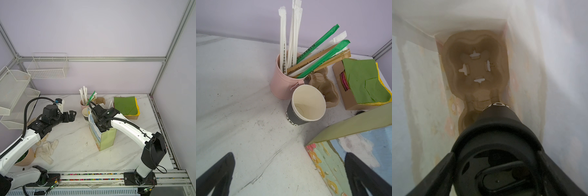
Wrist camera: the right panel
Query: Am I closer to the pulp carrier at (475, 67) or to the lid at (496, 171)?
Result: The lid
